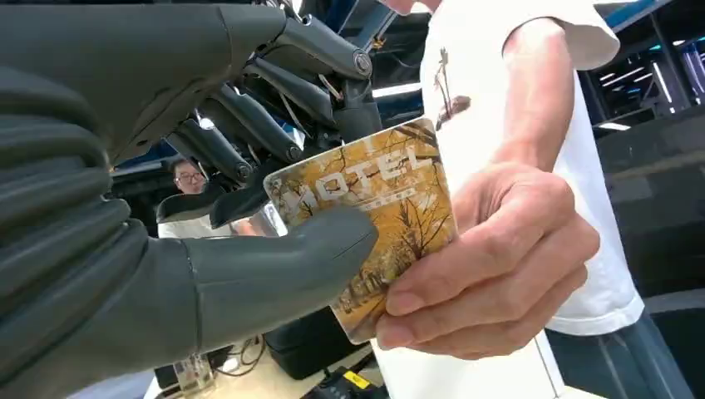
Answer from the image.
Prompt: Of the two, the spot at pixel (313,338) and the spot at pixel (534,376), which is closest to the camera?
Response: the spot at pixel (534,376)

Prompt: Of the two, the spot at pixel (433,361) and the spot at pixel (321,332), which is closest to the camera?
Response: the spot at pixel (433,361)

Prompt: Roughly how far is the spot at pixel (433,361) from the spot at pixel (534,376) in the actual scene?
Response: roughly 13.6 cm

